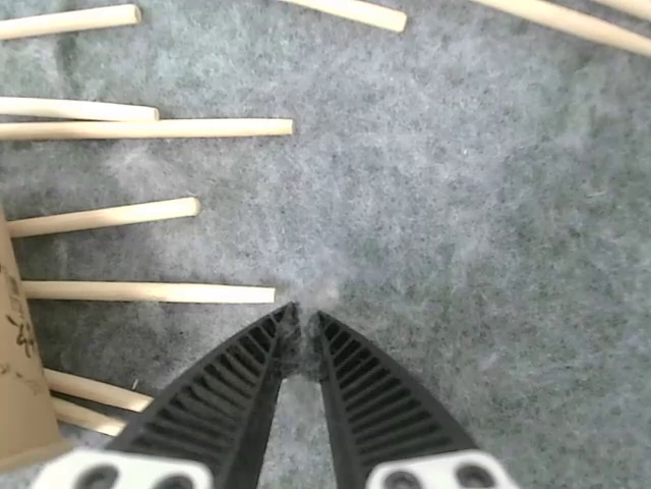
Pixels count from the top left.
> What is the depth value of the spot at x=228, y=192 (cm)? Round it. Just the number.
14
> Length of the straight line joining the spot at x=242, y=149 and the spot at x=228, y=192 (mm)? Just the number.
14
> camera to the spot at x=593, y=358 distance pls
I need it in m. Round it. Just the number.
0.13
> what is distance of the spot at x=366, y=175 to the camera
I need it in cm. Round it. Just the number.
14
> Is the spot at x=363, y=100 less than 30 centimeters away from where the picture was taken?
yep
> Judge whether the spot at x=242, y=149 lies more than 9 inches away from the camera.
nope
